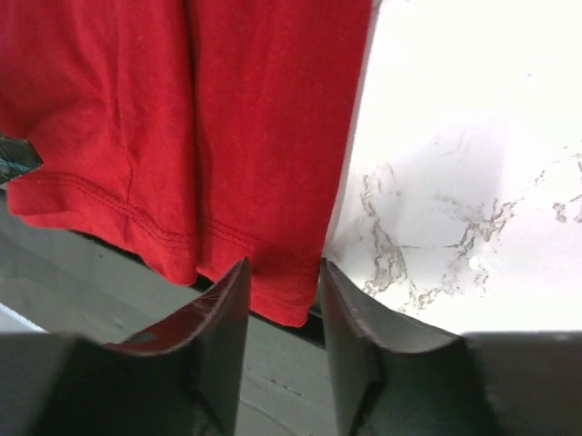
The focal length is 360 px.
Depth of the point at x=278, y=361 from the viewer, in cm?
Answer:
18.4 cm
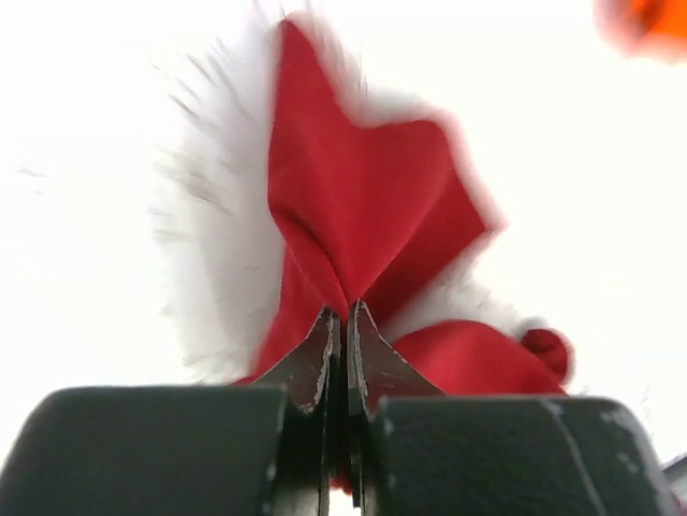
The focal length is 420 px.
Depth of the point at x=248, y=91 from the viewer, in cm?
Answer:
25.2 cm
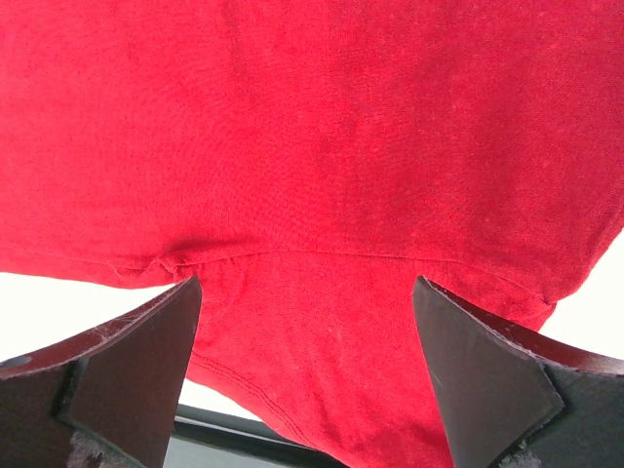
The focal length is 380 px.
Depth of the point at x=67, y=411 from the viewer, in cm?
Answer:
6.9 cm
